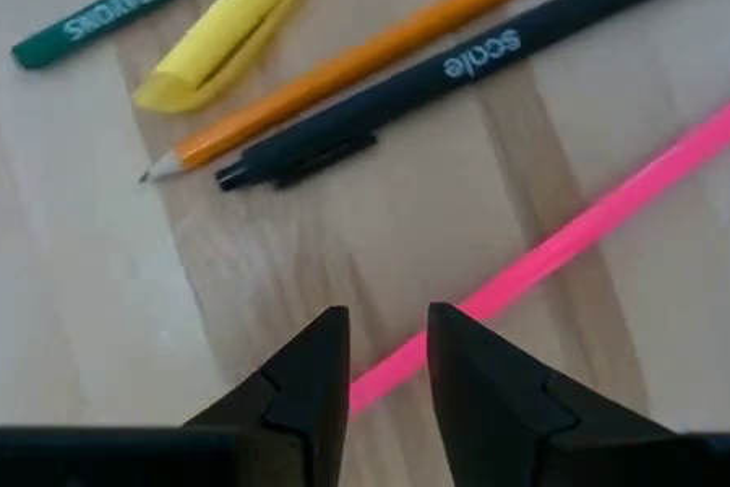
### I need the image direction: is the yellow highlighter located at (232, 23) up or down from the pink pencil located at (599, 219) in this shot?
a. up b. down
a. up

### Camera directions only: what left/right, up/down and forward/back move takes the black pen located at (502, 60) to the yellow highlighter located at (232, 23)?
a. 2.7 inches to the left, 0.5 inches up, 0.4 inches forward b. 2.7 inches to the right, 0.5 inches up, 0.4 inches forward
a. 2.7 inches to the left, 0.5 inches up, 0.4 inches forward

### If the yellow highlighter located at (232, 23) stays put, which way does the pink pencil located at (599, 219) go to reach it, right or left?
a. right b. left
b. left

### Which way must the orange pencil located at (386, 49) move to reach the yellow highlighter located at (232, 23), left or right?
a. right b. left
b. left

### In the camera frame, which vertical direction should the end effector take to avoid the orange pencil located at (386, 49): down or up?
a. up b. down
b. down

